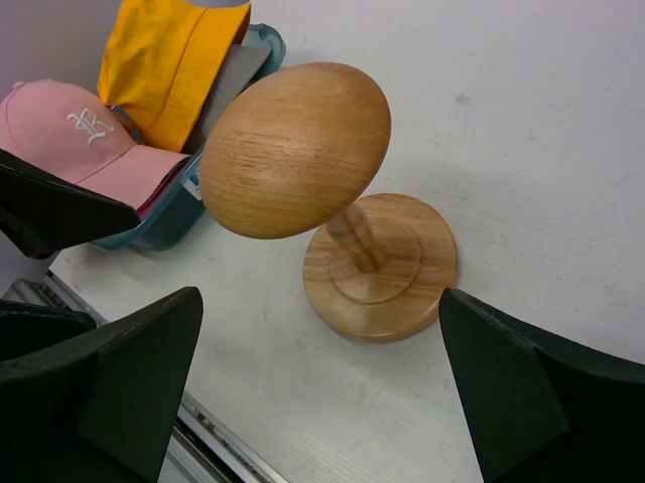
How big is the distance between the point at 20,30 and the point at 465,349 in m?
0.69

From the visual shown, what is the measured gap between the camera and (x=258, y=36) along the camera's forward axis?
1.765ft

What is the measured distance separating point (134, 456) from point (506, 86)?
0.49 m

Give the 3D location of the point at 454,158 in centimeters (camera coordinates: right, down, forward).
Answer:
(14.5, -8.9, 42.9)

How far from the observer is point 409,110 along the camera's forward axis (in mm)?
482

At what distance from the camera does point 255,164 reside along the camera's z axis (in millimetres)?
205

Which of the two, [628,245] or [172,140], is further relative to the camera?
[172,140]

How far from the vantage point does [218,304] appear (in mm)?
462

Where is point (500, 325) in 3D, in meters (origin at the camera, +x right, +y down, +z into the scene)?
(0.045, 0.022, 0.100)

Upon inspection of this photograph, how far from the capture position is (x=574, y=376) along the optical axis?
0.224ft

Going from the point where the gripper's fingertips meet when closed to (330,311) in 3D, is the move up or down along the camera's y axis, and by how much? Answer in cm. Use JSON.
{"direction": "down", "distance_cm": 4.9}

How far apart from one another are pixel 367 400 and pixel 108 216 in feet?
0.85

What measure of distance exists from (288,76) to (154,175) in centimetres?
30.8

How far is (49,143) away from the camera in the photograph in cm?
46.0

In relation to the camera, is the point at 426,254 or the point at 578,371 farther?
the point at 426,254

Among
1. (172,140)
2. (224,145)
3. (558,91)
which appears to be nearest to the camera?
(224,145)

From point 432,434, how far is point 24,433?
0.32 m

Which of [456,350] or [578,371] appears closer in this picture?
[578,371]

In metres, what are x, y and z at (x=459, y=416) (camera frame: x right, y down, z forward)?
(0.113, 0.143, 0.320)

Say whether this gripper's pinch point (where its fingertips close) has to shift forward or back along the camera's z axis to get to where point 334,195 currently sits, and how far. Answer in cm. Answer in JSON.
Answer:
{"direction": "forward", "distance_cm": 4.8}

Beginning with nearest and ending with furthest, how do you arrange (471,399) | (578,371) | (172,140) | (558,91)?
1. (578,371)
2. (471,399)
3. (558,91)
4. (172,140)

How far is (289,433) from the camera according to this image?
36.6 cm

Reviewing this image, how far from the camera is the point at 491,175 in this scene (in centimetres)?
40.3

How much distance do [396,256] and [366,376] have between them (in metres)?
0.11

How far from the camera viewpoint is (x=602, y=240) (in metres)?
0.34

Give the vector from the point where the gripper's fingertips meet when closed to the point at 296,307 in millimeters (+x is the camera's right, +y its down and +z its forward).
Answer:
(-22, 53, 271)

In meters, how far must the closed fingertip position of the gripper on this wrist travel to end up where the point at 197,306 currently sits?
0.04
